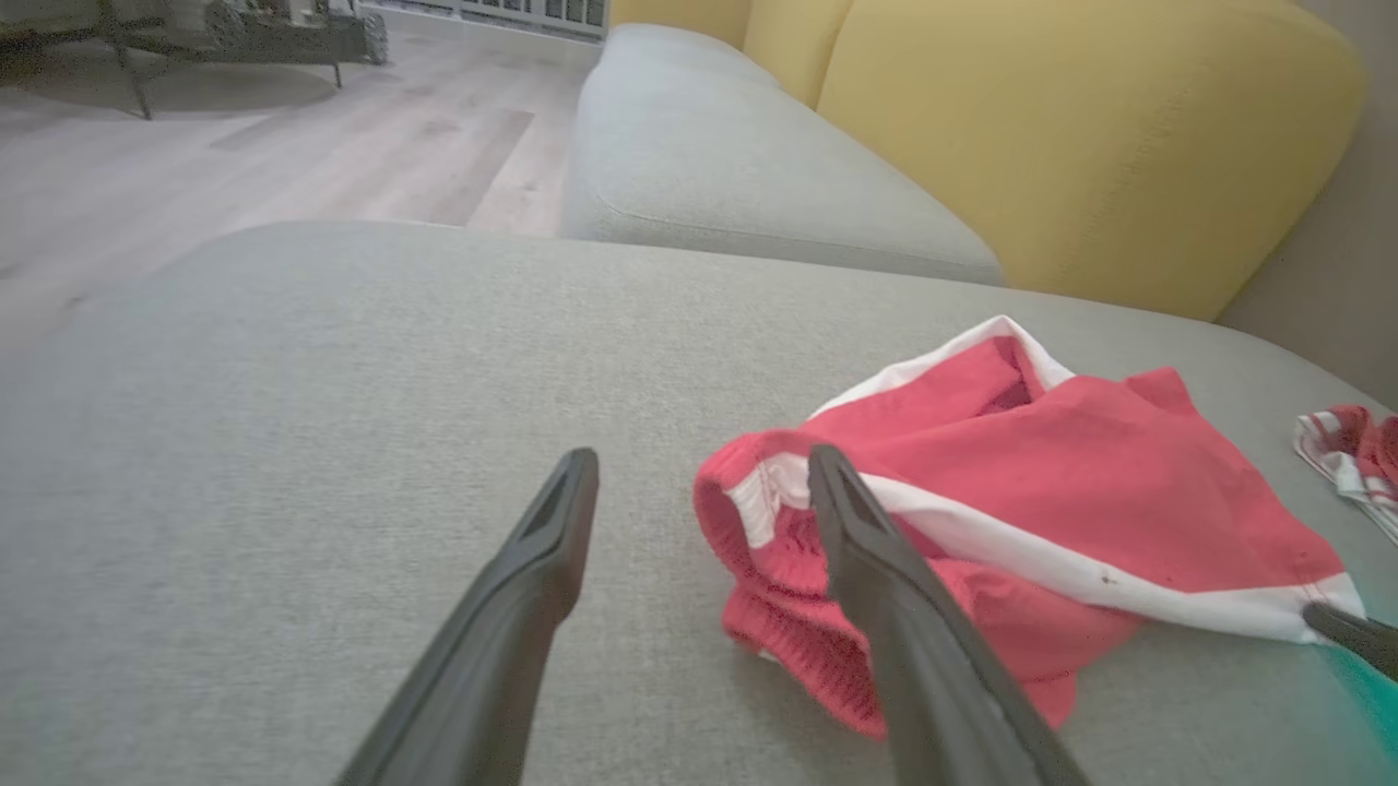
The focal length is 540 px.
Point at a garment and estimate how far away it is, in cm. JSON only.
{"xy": [1094, 520], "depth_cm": 18.7}
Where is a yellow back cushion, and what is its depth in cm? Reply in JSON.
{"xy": [789, 42], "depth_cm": 167.2}
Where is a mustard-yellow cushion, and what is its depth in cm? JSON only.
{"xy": [1123, 129], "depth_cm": 57.4}
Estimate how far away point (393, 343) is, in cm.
25.4
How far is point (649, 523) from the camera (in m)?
0.193
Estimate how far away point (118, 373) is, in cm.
21.9
